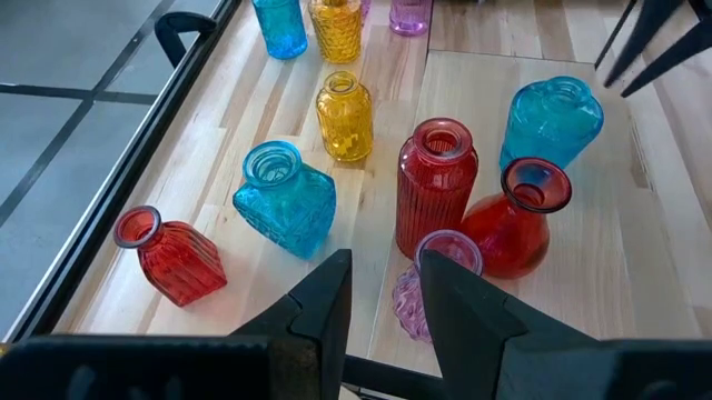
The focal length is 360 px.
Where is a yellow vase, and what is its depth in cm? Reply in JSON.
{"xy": [345, 98], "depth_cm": 36.5}
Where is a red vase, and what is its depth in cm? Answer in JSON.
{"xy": [179, 259], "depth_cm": 30.8}
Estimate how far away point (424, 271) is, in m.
0.097
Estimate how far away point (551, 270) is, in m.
0.301
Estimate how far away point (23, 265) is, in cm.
136.2
